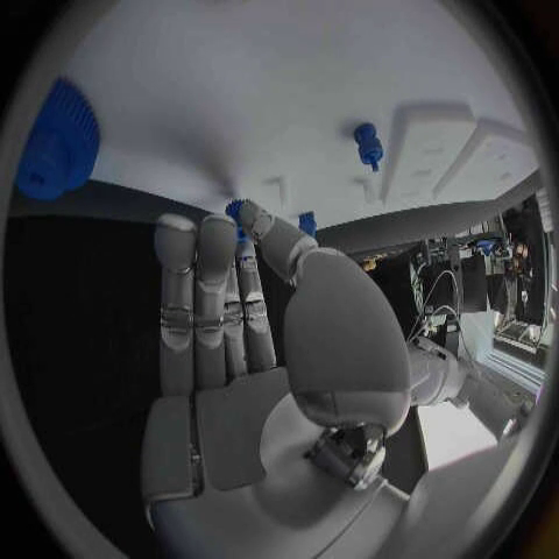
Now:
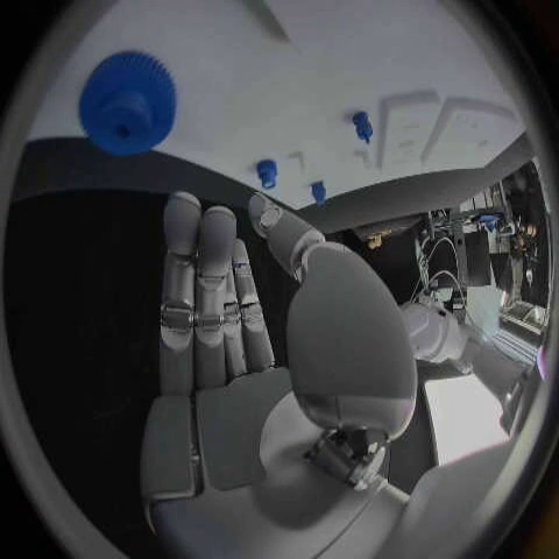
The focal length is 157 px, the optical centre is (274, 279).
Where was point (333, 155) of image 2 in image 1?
[326, 182]
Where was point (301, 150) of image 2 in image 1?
[281, 175]
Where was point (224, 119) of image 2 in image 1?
[164, 136]
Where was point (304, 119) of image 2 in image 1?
[282, 131]
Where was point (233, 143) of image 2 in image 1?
[187, 167]
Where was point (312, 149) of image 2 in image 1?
[297, 174]
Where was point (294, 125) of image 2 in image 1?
[267, 140]
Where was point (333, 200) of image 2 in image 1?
[324, 232]
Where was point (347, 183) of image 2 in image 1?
[343, 214]
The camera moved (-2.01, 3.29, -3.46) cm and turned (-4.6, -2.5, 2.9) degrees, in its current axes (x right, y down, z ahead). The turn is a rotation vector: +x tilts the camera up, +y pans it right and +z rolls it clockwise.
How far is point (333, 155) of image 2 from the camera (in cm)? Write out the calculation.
Match in image 1: (326, 182)
Lens distortion: too large to triangulate
Depth by eye: about 14.9 cm
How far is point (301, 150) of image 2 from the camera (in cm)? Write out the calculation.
Match in image 1: (281, 175)
Lens distortion: too large to triangulate
Depth by eye: about 13.8 cm
